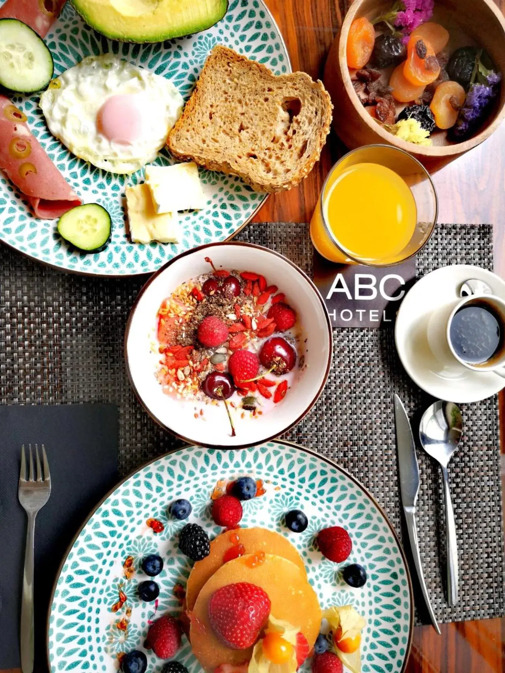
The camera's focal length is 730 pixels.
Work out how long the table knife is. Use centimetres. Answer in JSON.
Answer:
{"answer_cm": 20.2}
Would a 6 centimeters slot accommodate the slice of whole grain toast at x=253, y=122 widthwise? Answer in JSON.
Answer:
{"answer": false}
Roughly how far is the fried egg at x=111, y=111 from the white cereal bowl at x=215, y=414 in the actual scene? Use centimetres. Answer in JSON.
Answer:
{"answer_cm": 24.9}
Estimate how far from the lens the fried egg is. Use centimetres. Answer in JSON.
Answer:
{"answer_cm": 56.3}
